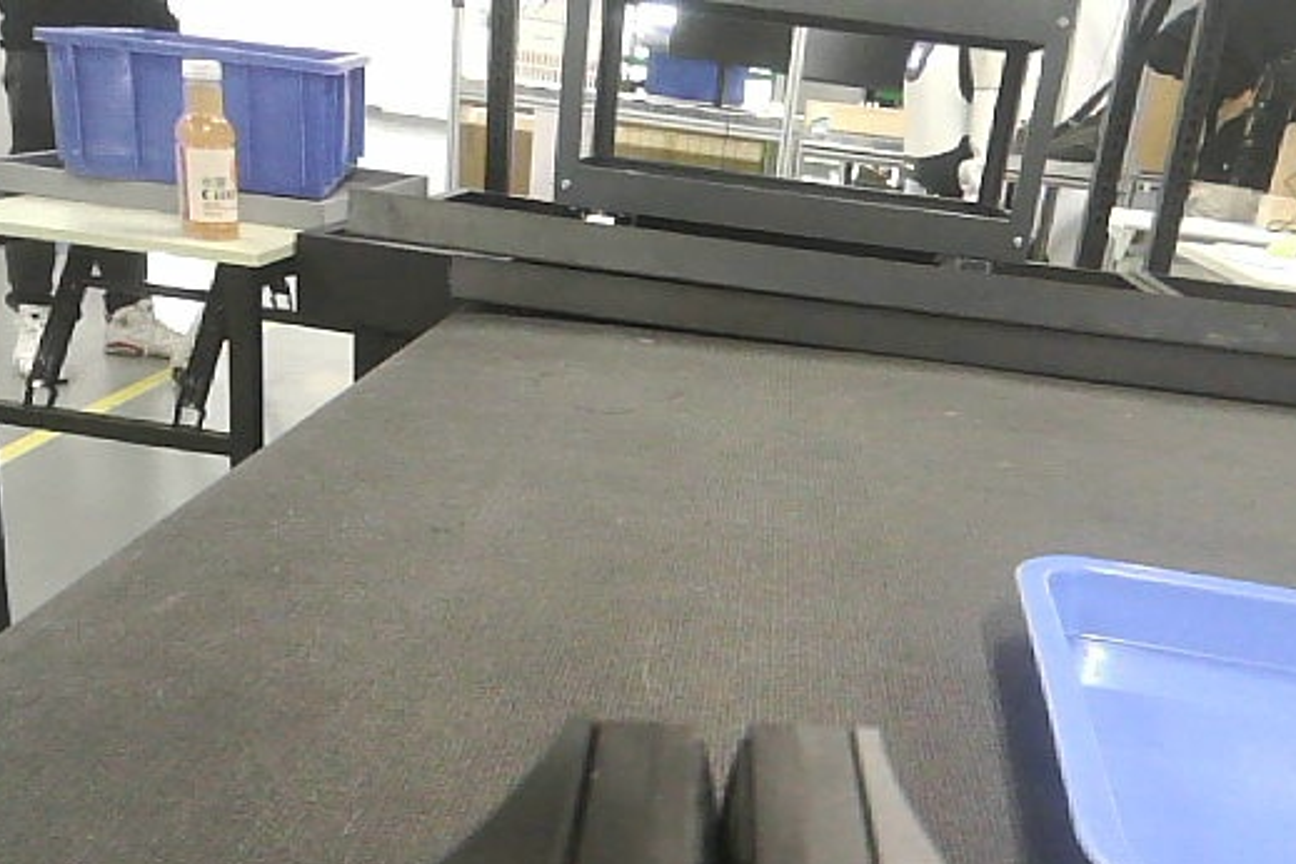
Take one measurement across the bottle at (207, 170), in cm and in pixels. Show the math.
True size: about 18.0 cm
Edges: (202, 60), (210, 237)
Apparent size = sqrt((210 - 202)^2 + (237 - 60)^2) = 177 px
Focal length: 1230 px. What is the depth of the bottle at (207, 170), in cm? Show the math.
Distance = focal length * true size / apparent size = 1230 * 18.0 / 177 = 125.1 cm
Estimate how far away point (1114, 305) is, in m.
1.002
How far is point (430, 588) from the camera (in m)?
0.518
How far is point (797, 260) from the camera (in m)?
1.022
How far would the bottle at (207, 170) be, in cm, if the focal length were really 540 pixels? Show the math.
Distance = focal length * true size / apparent size = 540 * 18.0 / 177 = 54.9 cm
